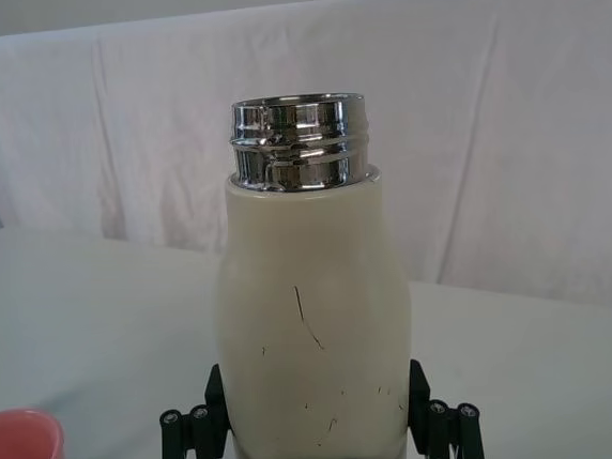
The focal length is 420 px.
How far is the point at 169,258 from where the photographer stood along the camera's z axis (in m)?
0.572

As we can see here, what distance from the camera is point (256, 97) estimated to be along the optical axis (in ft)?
1.766

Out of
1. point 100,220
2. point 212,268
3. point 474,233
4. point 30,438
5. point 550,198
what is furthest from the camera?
point 100,220

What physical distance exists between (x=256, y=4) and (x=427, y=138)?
1.384ft

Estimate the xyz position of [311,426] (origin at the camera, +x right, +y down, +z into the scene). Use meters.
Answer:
(0.002, 0.064, 0.134)

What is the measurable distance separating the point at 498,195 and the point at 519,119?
0.082 meters

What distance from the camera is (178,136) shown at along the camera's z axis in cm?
60.4

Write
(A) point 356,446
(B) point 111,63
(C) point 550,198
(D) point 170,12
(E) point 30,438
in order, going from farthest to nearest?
(D) point 170,12 > (B) point 111,63 > (C) point 550,198 > (E) point 30,438 > (A) point 356,446

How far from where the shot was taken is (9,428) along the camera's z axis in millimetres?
201

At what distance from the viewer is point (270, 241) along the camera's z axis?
12.0 cm

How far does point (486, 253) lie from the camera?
494mm

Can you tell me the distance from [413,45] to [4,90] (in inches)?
25.90

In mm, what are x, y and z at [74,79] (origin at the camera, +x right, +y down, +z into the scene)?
(-353, -228, 636)

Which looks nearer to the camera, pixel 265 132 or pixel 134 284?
pixel 265 132

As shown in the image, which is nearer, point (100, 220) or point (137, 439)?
point (137, 439)

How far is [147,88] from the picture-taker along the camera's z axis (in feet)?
1.957

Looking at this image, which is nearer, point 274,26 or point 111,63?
point 274,26

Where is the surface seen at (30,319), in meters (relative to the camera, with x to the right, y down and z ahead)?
(-0.292, 0.095, 0.437)

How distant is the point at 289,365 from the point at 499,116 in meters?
0.410

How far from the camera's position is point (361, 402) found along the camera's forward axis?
134mm

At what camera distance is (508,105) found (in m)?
0.437

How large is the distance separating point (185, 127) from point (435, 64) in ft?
1.120

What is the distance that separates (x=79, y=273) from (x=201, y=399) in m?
0.315
